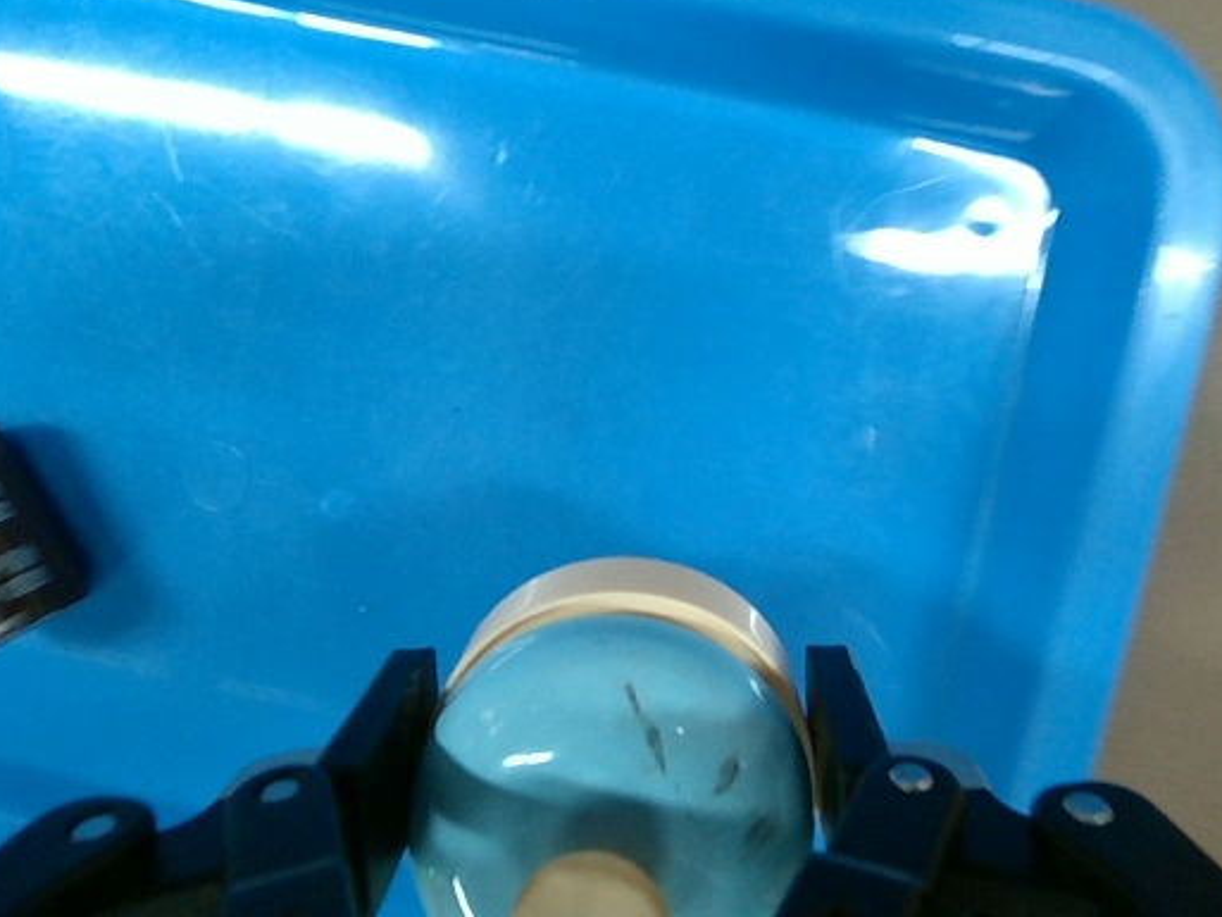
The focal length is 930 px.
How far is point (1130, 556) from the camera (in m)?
0.171
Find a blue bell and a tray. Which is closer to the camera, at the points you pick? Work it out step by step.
Blue bell: at (630, 741), depth: about 11.9 cm
Tray: at (508, 301), depth: about 20.6 cm
Compare the depths: 11.9 < 20.6
Answer: blue bell
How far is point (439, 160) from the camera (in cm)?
20.5
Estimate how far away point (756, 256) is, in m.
0.201
